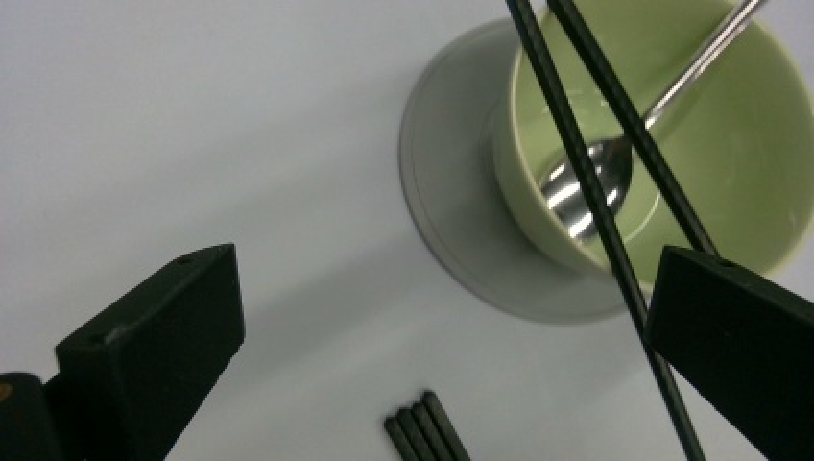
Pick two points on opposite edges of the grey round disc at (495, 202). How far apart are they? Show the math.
True span ~ 13.8 cm
Endpoints: (436, 56), (542, 320)
Apparent span = sqrt((542 - 436)**2 + (320 - 56)**2) = 284 px
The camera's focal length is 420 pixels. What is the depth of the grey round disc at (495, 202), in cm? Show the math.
Distance = focal length * true span / apparent span = 420 * 13.8 / 284 = 20.4 cm
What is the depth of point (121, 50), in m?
0.19
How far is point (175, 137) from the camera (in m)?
0.18
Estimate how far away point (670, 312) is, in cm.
8.3
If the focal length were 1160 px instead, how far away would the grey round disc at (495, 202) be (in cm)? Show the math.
Distance = focal length * true span / apparent span = 1160 * 13.8 / 284 = 56.4 cm
